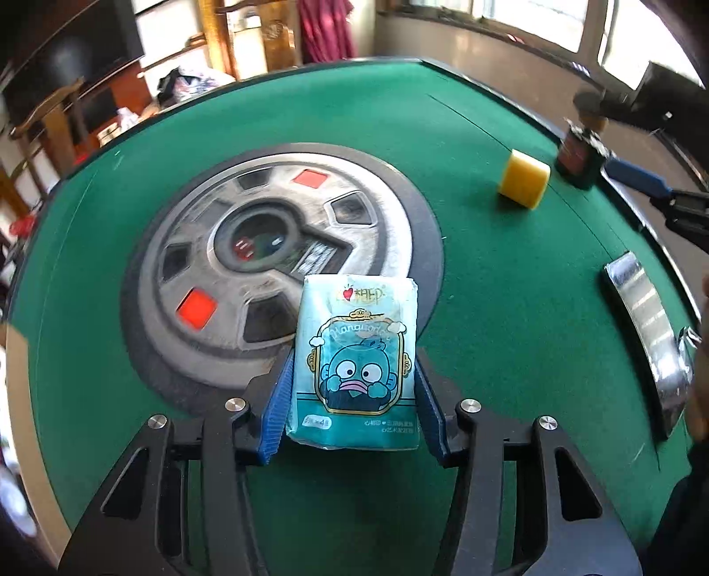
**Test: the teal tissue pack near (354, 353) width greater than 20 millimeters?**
yes

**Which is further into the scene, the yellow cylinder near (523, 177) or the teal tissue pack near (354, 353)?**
yellow cylinder

